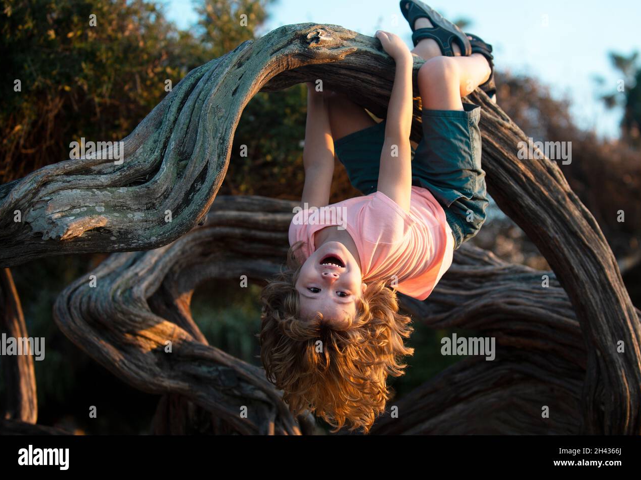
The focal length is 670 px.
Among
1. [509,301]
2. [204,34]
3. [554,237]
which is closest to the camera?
[554,237]

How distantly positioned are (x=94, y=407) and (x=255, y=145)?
7.72 ft

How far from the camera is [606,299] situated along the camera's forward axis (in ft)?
13.2

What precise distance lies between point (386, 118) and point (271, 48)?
2.03ft

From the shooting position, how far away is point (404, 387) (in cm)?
1059

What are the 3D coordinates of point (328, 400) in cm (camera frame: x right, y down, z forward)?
(4, 73, 306)

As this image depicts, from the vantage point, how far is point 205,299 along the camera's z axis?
8.70 meters

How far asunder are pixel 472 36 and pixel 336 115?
0.92m

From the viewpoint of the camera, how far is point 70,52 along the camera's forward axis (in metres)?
4.46

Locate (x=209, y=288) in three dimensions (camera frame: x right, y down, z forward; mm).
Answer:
(-1340, 588, 8155)

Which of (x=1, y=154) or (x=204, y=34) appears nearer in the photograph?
(x=1, y=154)

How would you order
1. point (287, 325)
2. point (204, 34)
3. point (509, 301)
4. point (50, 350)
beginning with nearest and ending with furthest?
point (287, 325), point (509, 301), point (204, 34), point (50, 350)

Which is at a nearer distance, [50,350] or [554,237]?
[554,237]

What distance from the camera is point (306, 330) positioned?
2896 millimetres

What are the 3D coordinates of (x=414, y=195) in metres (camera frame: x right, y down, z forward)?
(0.45, -0.21, 3.21)

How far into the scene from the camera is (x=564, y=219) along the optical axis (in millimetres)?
3922

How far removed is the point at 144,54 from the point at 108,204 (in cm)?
276

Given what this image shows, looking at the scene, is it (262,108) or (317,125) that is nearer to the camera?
(317,125)

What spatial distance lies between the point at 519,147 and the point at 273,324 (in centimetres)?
176

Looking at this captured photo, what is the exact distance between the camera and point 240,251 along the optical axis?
16.3 feet

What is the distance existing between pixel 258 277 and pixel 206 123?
2408 mm

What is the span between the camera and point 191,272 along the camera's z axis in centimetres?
487

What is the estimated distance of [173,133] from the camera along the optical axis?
2697 mm
